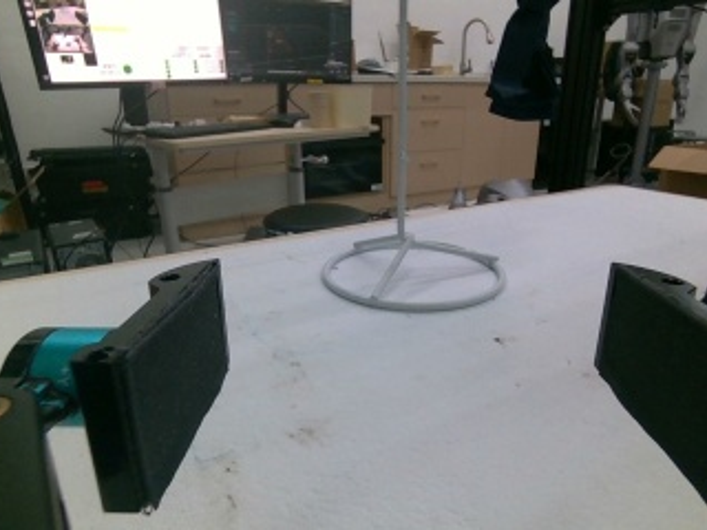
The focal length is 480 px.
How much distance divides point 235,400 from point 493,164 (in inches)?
134.48

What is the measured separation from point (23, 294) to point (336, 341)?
0.241 meters

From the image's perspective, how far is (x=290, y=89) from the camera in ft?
6.603

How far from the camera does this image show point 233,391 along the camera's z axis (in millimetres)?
233

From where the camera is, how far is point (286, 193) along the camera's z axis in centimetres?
210.0

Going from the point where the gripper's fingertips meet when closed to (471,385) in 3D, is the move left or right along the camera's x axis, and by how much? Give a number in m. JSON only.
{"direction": "right", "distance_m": 0.046}

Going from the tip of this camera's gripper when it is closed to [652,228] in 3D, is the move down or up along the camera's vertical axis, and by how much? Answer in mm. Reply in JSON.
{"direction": "up", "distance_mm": 44}

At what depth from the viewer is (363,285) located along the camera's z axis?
35.4cm

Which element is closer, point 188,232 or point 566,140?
point 566,140

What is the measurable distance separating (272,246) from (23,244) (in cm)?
133.2

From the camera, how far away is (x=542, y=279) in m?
0.359

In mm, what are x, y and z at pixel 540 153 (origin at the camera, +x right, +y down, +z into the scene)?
(1397, -834, 3547)

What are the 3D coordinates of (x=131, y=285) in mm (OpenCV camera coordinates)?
(-165, 16, 360)

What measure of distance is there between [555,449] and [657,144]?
383.9cm

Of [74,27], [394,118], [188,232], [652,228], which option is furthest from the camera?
[394,118]

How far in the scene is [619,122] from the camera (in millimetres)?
3373

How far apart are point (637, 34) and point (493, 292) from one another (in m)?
3.448

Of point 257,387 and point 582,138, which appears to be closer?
point 257,387

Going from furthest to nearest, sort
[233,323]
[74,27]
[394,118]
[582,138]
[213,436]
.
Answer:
[394,118] > [582,138] > [74,27] > [233,323] > [213,436]

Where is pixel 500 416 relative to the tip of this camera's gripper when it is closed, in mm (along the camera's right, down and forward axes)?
(53, 60, 97)

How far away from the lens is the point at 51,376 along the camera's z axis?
0.069m

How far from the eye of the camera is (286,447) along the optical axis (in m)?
0.196

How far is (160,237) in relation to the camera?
8.467 ft

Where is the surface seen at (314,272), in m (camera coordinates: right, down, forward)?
(-0.030, 0.006, 0.379)

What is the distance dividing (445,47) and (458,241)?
313.1 centimetres

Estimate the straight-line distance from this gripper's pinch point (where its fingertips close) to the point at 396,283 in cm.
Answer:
24.3

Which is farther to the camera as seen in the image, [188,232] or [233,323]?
[188,232]
